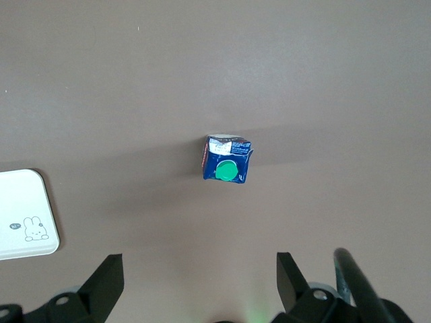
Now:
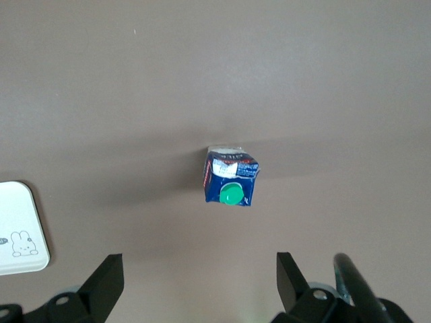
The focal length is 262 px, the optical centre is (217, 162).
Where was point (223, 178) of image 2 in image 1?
[219, 155]
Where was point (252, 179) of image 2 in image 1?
[245, 156]
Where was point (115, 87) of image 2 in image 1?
[120, 80]
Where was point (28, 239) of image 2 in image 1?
[40, 224]
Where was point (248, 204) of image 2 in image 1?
[242, 181]
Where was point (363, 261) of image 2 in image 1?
[357, 245]
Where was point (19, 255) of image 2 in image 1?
[31, 239]
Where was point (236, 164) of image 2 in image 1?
[230, 143]
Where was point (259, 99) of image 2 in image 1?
[254, 90]
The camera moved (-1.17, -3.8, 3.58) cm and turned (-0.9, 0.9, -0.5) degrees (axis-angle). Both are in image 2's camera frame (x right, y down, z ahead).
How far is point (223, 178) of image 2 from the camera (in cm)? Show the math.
In image 1: (219, 155)
Lens distortion: small
With the camera's turn undone = (219, 155) rotated by (0.9, -0.9, 0.5) degrees = (215, 151)
Disparity in y = 151 - 178 = -27 px
Pixels from centre = 151 - 162 = -11 px
Depth = (focal length * move down - pixels from centre * move ahead) / disparity = (262 * (-3.8) - (-11) * 3.58) / (-27) = (-995.6 - (-39.38)) / (-27) = -956.22 / (-27) = 35.4 cm
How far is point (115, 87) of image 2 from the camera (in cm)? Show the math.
In image 1: (120, 80)
Lens distortion: small
With the camera's turn undone = (120, 80) rotated by (0.9, -0.9, 0.5) degrees = (116, 74)
Disparity in y = 74 - 87 = -13 px
Pixels from centre = 74 - 162 = -88 px
Depth = (focal length * move down - pixels from centre * move ahead) / disparity = (262 * (-3.8) - (-88) * 3.58) / (-13) = (-995.6 - (-315.04)) / (-13) = -680.56 / (-13) = 52.4 cm
